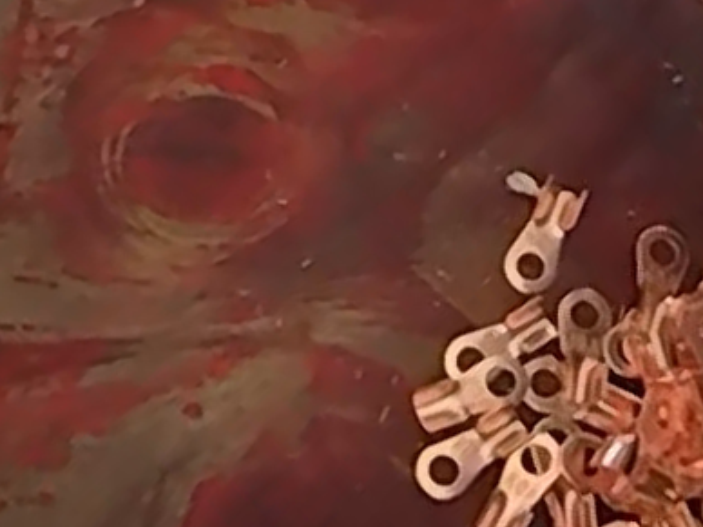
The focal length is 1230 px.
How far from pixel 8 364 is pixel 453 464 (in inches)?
3.76

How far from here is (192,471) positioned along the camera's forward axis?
0.255 metres

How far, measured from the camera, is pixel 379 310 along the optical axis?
0.874 ft

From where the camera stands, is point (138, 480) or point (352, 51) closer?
point (138, 480)

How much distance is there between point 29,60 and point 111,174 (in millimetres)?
33

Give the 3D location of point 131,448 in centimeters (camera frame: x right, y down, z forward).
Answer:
(-4.6, 3.8, 25.5)

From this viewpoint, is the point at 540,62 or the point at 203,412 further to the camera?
the point at 540,62

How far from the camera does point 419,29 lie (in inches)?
11.13

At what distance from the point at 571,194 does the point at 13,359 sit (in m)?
0.126

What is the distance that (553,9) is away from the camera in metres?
0.288

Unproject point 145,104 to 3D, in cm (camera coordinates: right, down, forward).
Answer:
(-4.6, -3.6, 27.4)

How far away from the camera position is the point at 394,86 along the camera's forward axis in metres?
0.279

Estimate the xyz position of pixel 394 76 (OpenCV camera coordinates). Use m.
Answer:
(0.010, -0.042, 0.279)

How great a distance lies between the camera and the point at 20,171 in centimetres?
26.8

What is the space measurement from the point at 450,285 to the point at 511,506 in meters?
0.048

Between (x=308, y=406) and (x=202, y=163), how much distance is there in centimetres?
5.8

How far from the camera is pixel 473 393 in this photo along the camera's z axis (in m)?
0.262

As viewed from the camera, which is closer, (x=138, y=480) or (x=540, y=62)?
(x=138, y=480)

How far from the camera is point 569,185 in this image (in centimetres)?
27.5

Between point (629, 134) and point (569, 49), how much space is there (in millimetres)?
24

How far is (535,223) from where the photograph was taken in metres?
0.273
